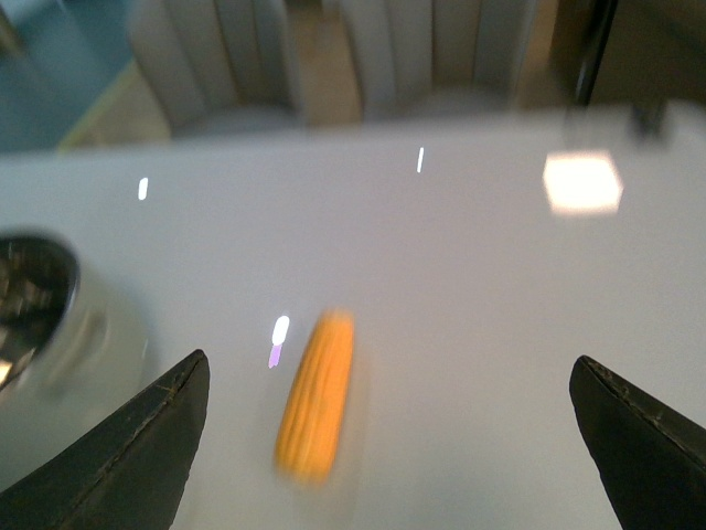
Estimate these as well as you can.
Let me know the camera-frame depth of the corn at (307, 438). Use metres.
0.349
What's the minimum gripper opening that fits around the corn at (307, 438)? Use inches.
1.9
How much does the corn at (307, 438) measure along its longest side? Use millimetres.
155
